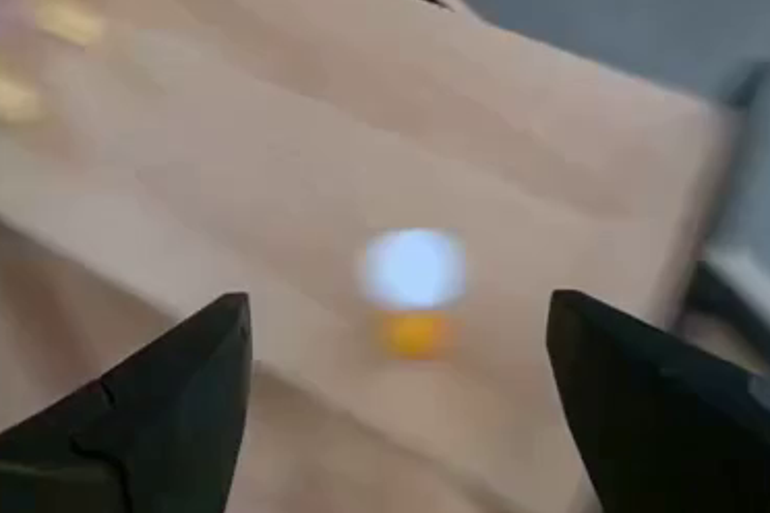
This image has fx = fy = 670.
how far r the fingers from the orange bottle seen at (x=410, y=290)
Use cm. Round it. 9
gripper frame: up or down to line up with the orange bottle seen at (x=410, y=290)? down
